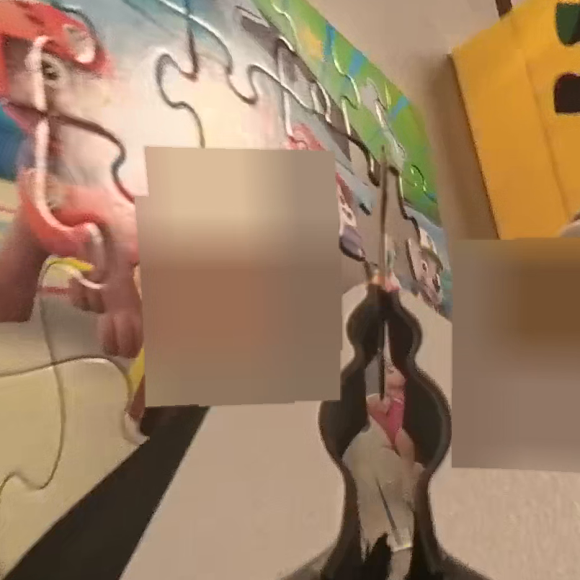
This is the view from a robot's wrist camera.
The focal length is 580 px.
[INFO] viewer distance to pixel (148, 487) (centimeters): 8.2
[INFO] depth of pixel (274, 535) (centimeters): 7.2
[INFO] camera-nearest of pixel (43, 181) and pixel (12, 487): pixel (12, 487)
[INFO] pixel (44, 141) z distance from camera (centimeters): 14.6
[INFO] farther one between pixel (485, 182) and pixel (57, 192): pixel (485, 182)
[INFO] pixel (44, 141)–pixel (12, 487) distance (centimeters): 7.6
